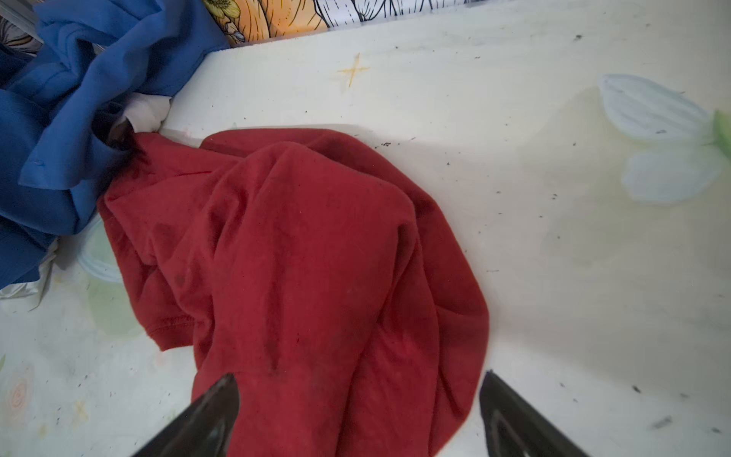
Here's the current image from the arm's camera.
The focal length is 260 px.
Operator: Distance the end effector must still advance to draw level with the red cloth @ column 293, row 262?
Robot: 7.7 cm
Operator: The blue cloth @ column 57, row 132 — how far ahead of the fingertips along the approach axis?
Robot: 23.0 cm
Operator: Must the end effector translate rightward to align with the red cloth @ column 293, row 262? True or false?
Robot: false
Operator: what's the side-to-side gap from the fingers to the blue cloth @ column 57, row 132
Robot: left: 31.3 cm
